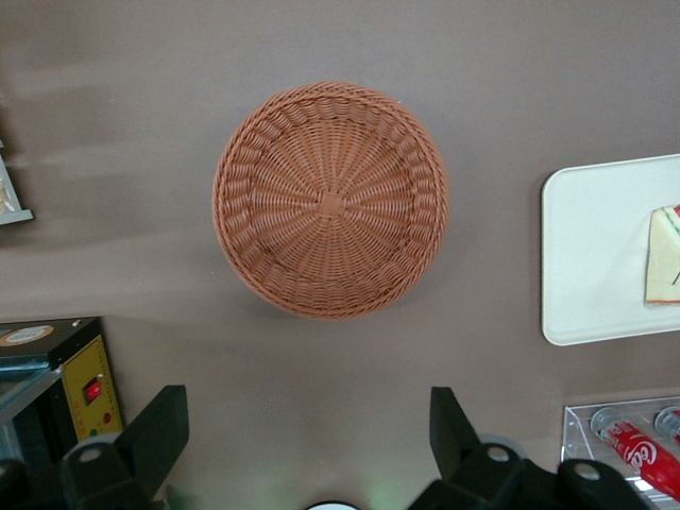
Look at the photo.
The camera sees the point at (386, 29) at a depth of 51 cm.
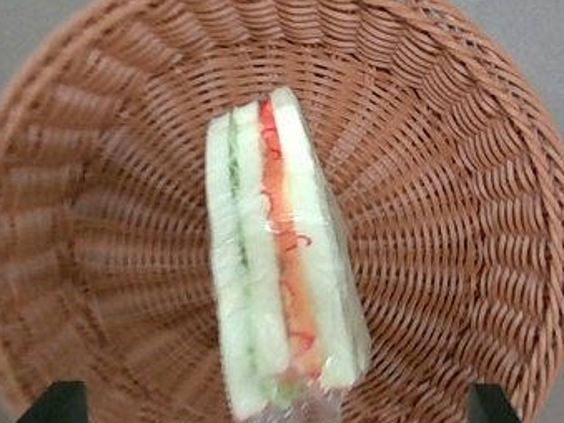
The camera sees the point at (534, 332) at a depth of 31 cm.
